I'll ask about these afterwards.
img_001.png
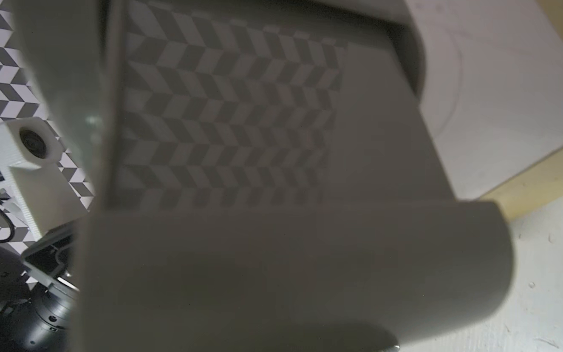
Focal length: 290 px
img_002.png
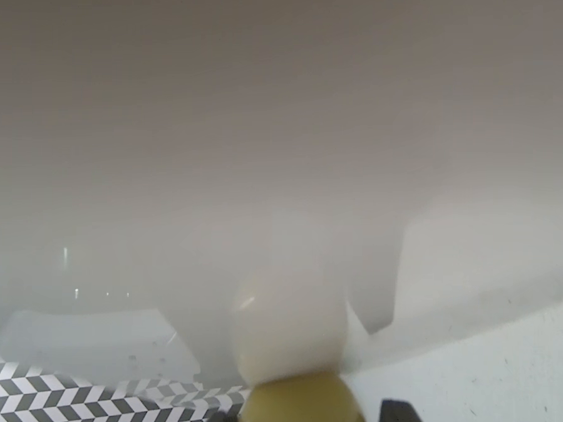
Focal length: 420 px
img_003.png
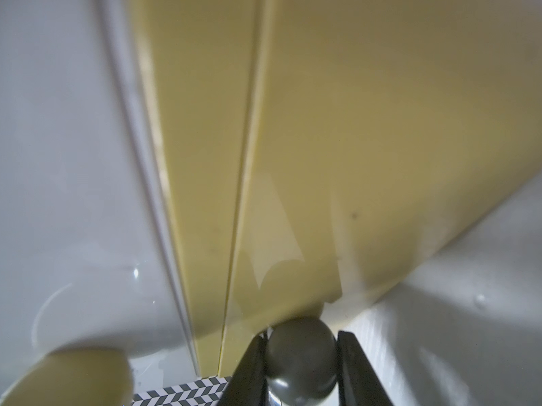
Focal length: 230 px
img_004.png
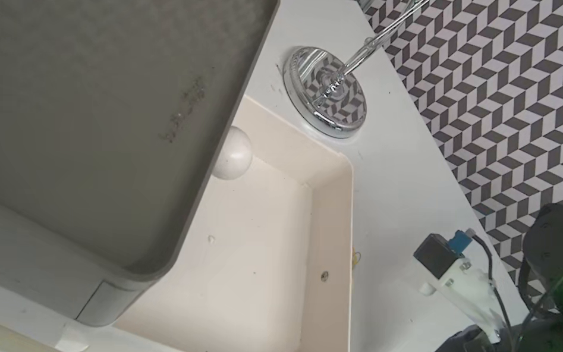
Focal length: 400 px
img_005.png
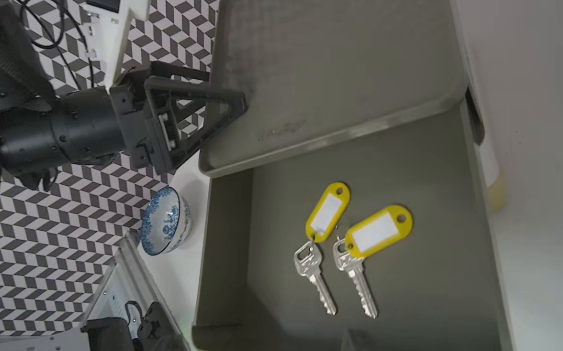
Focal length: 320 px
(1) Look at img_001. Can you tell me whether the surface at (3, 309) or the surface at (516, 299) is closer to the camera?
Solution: the surface at (516, 299)
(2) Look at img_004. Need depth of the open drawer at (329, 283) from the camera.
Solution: roughly 16.0 inches
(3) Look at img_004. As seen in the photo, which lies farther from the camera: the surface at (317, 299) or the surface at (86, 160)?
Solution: the surface at (317, 299)
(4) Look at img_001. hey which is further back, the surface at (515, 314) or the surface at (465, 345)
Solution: the surface at (465, 345)
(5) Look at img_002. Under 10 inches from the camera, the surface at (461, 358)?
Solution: yes
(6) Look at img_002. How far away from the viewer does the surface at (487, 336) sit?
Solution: roughly 7.2 inches
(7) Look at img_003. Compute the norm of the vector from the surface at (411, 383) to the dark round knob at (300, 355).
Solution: roughly 1.6 inches
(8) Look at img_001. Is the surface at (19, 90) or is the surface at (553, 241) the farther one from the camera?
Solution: the surface at (19, 90)
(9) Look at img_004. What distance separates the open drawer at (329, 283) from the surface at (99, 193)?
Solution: roughly 12.1 inches
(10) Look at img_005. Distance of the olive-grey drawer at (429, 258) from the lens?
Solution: roughly 8.4 inches
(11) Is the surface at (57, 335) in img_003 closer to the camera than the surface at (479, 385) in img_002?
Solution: yes
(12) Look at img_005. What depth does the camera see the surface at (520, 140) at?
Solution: roughly 13.6 inches
